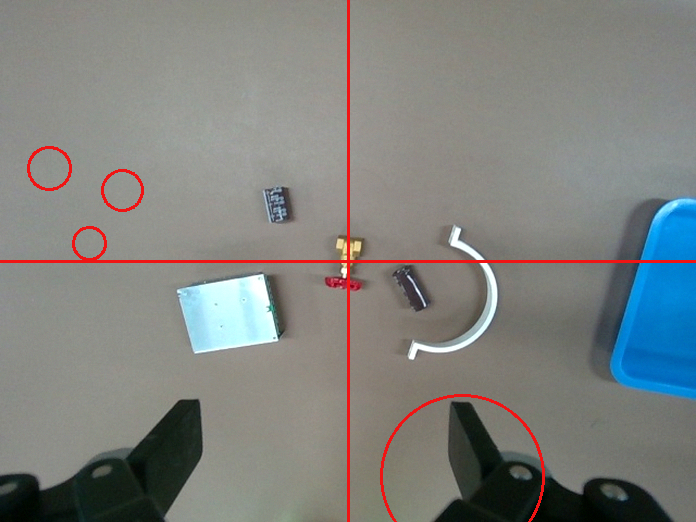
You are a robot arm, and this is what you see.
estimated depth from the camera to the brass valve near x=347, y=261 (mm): 581
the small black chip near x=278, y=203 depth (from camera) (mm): 578
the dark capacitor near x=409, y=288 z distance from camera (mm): 584
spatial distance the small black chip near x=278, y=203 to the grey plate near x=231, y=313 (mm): 170
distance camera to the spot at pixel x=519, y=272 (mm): 593
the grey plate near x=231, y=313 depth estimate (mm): 597
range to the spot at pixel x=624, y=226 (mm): 571
